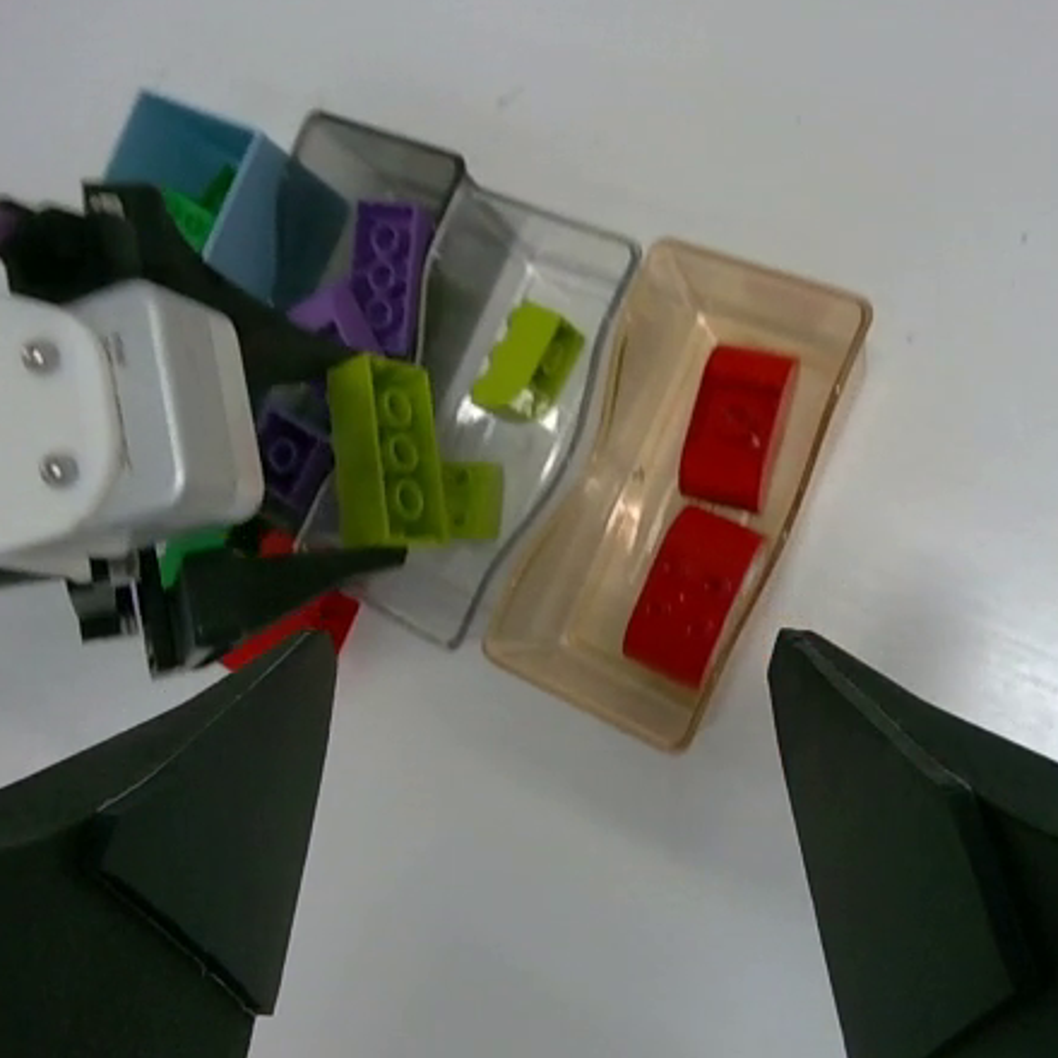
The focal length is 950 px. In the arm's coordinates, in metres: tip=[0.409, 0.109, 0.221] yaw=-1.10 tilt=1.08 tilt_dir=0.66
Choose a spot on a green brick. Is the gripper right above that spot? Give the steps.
Green brick: pixel (376, 397)
Where the gripper would land: (759, 675)
Gap right in the picture ≈ -0.109 m
Gap up in the picture ≈ 0.092 m
Picture right, in the arm's axes = (cos(yaw), sin(yaw)) = (cos(-1.10), sin(-1.10)) = (0.454, -0.891)
Picture up, in the arm's axes = (-sin(yaw), cos(yaw)) = (0.891, 0.454)
Move = gap right × picture right + gap up × picture up = -0.109 × (0.454, -0.891) + 0.092 × (0.891, 0.454) = (0.032, 0.139) m
Goal = tip + move = (0.409, 0.109) + (0.032, 0.139) = (0.441, 0.248) m
Distance to move = √(0.032² + 0.139²) = 0.143 m
Lined up (within 0.02 m)? 0.143 ≥ 0.02, so no
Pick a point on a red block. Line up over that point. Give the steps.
Red block: pixel (708, 549)
Where the gripper would land: (759, 675)
Gap right in the picture ≈ -0.010 m
Gap up in the picture ≈ 0.042 m
Picture right, in the arm's axes = (cos(yaw), sin(yaw)) = (cos(-1.10), sin(-1.10)) = (0.454, -0.891)
Picture up, in the arm's axes = (-sin(yaw), cos(yaw)) = (0.891, 0.454)
Move = gap right × picture right + gap up × picture up = -0.010 × (0.454, -0.891) + 0.042 × (0.891, 0.454) = (0.033, 0.028) m
Goal = tip + move = (0.409, 0.109) + (0.033, 0.028) = (0.442, 0.137) m
Distance to move = √(0.033² + 0.028²) = 0.043 m
Already lined up (within 0.02 m)? 0.043 ≥ 0.02, so no
